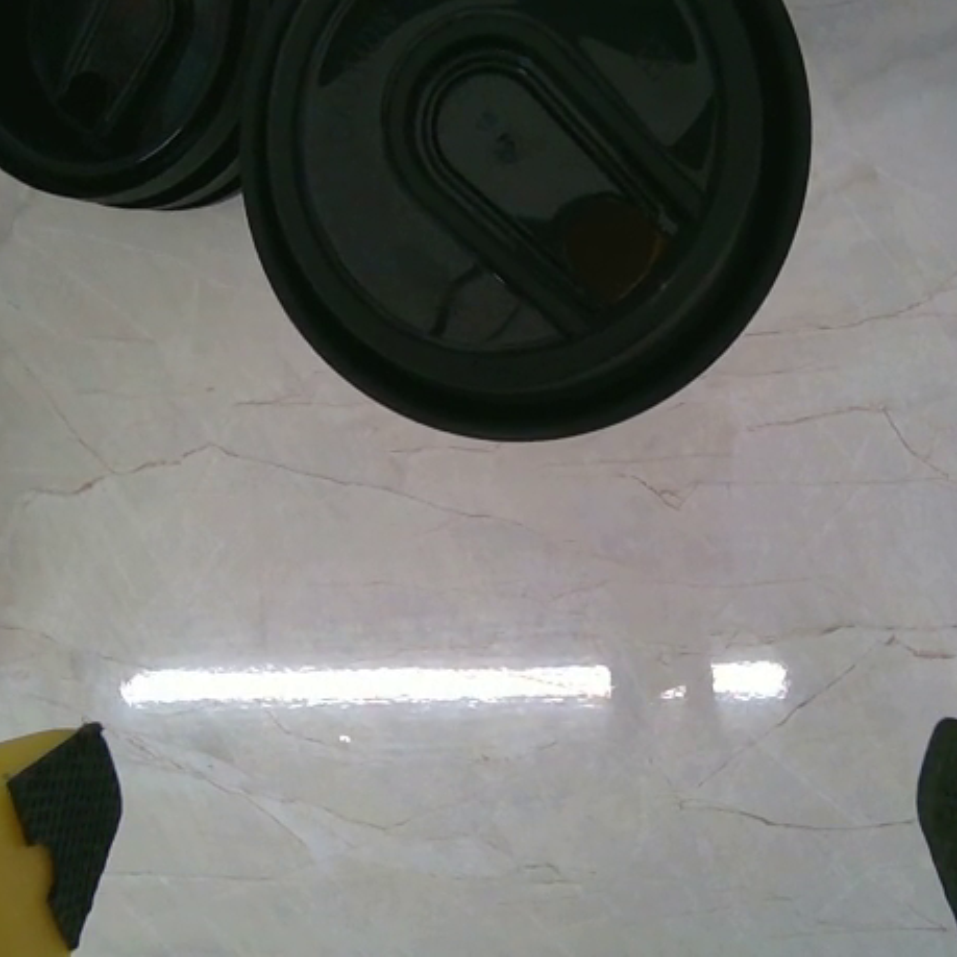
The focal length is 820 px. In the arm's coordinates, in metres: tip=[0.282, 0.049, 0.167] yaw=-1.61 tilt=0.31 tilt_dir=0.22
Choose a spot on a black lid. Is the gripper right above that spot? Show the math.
Black lid: at (528, 165)
Where the gripper would land: (556, 495)
Offset right in the image ≈ -0.001 m
Offset up in the image ≈ 0.072 m
Image right, in the arm's axes = (cos(yaw), sin(yaw)) = (cos(-1.61), sin(-1.61)) = (-0.039, -0.999)
Image up, in the arm's axes = (-sin(yaw), cos(yaw)) = (0.999, -0.039)
Move = offset right × image right + offset up × image up = -0.001 × (-0.039, -0.999) + 0.072 × (0.999, -0.039) = (0.072, -0.002) m
New position = tip + move = (0.282, 0.049) + (0.072, -0.002) = (0.354, 0.047) m
Length of the move = √(0.072² + (-0.002)²) = 0.072 m
Lined up (within 0.02 m)? 0.072 ≥ 0.02, so no
